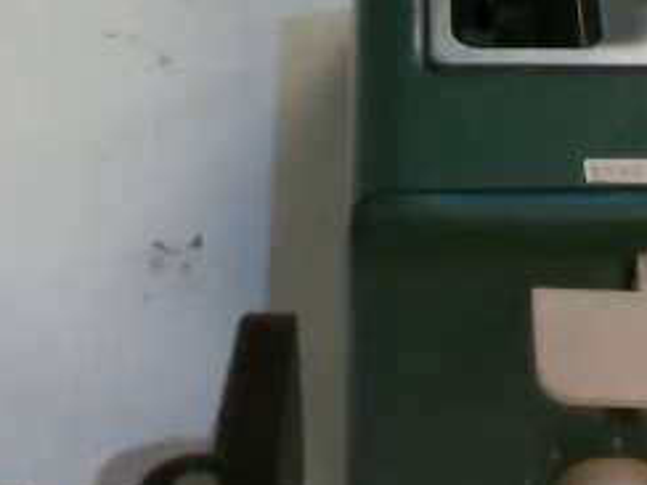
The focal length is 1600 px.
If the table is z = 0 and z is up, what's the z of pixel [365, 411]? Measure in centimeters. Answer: 8.1 centimeters
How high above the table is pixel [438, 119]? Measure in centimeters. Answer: 15.8 centimeters
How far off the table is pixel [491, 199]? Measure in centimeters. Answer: 15.6 centimeters
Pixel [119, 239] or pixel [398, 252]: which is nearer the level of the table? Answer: pixel [119, 239]
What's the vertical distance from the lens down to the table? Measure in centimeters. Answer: 42.0 centimeters
